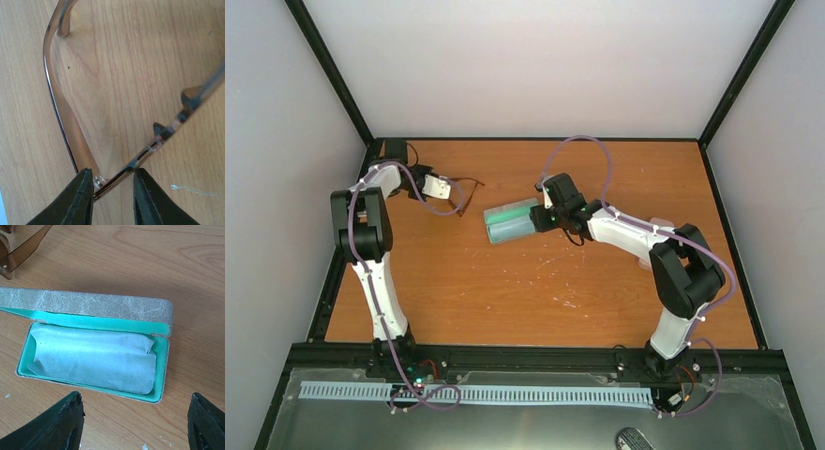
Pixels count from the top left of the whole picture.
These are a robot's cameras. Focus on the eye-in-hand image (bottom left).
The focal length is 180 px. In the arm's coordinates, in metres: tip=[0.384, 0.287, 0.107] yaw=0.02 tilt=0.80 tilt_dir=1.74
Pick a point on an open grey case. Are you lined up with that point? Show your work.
Open grey case: at (95, 309)
Spot straight below the gripper: (149, 397)
Offset right in the image ≈ -0.030 m
Offset up in the image ≈ 0.060 m
Image right, in the arm's axes = (cos(yaw), sin(yaw)) = (cos(0.02), sin(0.02)) = (1.000, 0.020)
Image up, in the arm's axes = (-sin(yaw), cos(yaw)) = (-0.020, 1.000)
Move = offset right × image right + offset up × image up = -0.030 × (1.000, 0.020) + 0.060 × (-0.020, 1.000) = (-0.031, 0.059) m
New position = tip + move = (0.384, 0.287) + (-0.031, 0.059) = (0.353, 0.346) m
Length of the move = √((-0.031)² + 0.059²) = 0.067 m
Lined up (within 0.02 m)? 0.067 ≥ 0.02, so no
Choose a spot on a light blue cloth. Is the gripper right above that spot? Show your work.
Light blue cloth: at (91, 358)
Spot straight below the gripper: (149, 397)
Offset right in the image ≈ -0.063 m
Offset up in the image ≈ 0.040 m
Image right, in the arm's axes = (cos(yaw), sin(yaw)) = (cos(0.02), sin(0.02)) = (1.000, 0.020)
Image up, in the arm's axes = (-sin(yaw), cos(yaw)) = (-0.020, 1.000)
Move = offset right × image right + offset up × image up = -0.063 × (1.000, 0.020) + 0.040 × (-0.020, 1.000) = (-0.064, 0.039) m
New position = tip + move = (0.384, 0.287) + (-0.064, 0.039) = (0.320, 0.326) m
Length of the move = √((-0.064)² + 0.039²) = 0.075 m
Lined up (within 0.02 m)? 0.075 ≥ 0.02, so no
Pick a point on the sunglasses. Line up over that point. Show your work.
Sunglasses: at (4, 251)
Spot straight below the gripper: (149, 397)
Offset right in the image ≈ -0.192 m
Offset up in the image ≈ 0.192 m
Image right, in the arm's axes = (cos(yaw), sin(yaw)) = (cos(0.02), sin(0.02)) = (1.000, 0.020)
Image up, in the arm's axes = (-sin(yaw), cos(yaw)) = (-0.020, 1.000)
Move = offset right × image right + offset up × image up = -0.192 × (1.000, 0.020) + 0.192 × (-0.020, 1.000) = (-0.196, 0.188) m
New position = tip + move = (0.384, 0.287) + (-0.196, 0.188) = (0.188, 0.475) m
Length of the move = √((-0.196)² + 0.188²) = 0.272 m
Lined up already (within 0.02 m)? 0.272 ≥ 0.02, so no
